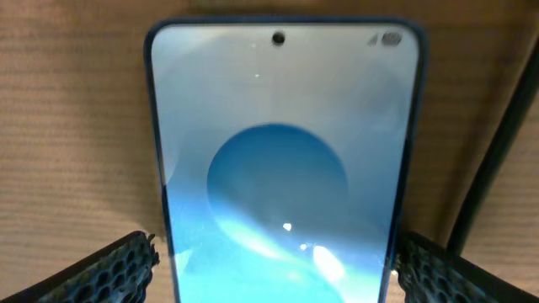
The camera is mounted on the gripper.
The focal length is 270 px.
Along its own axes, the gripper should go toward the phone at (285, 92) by 0.2 inches to the right and 2.1 inches up.
